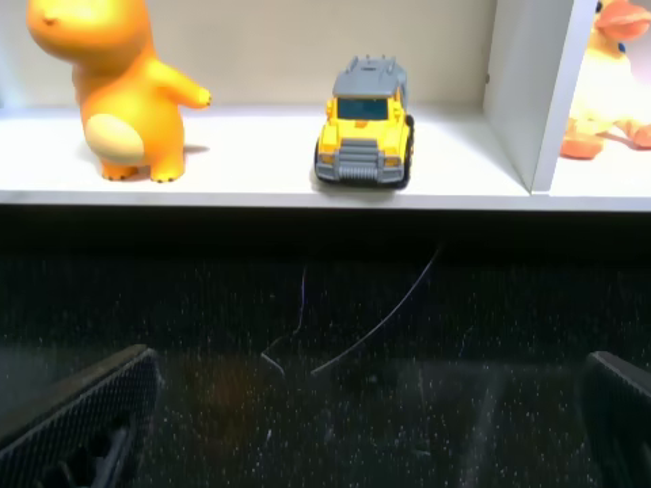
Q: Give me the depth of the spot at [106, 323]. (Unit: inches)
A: 13 in.
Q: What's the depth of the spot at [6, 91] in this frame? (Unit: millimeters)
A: 489 mm.
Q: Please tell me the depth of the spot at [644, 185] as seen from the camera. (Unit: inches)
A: 11 in.
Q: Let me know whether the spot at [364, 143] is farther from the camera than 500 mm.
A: No.
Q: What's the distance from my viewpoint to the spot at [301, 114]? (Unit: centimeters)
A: 43 cm.
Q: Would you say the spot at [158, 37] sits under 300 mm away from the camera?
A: No.
